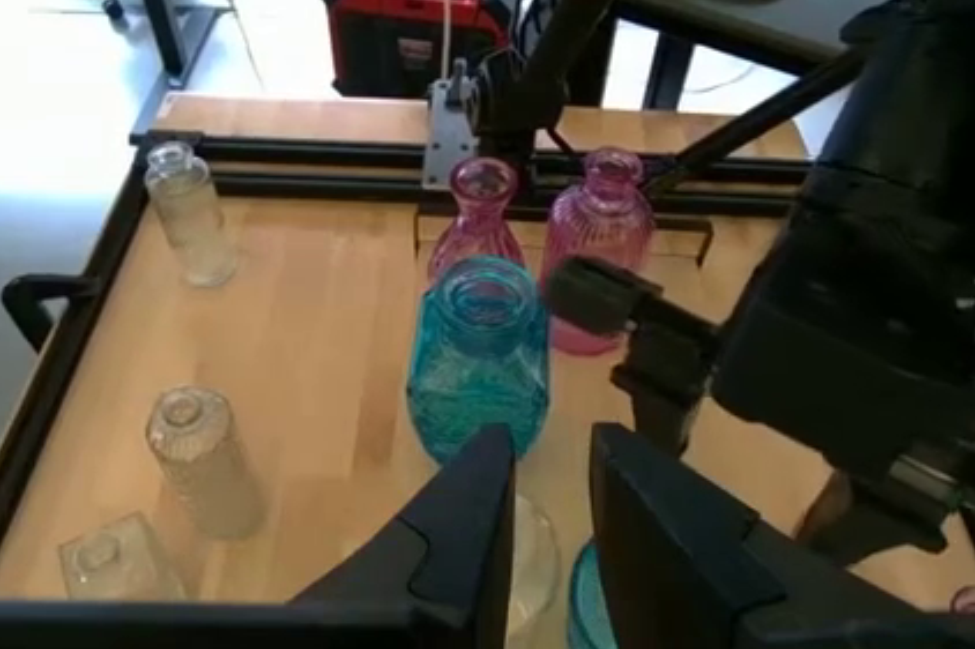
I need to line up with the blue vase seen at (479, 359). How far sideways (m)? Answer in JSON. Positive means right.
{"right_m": -0.010}

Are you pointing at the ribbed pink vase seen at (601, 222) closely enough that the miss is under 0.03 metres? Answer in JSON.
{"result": false}

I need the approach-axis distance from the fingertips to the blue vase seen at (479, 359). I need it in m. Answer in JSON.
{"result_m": 0.214}

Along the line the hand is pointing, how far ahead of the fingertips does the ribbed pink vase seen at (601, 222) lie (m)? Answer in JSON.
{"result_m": 0.313}

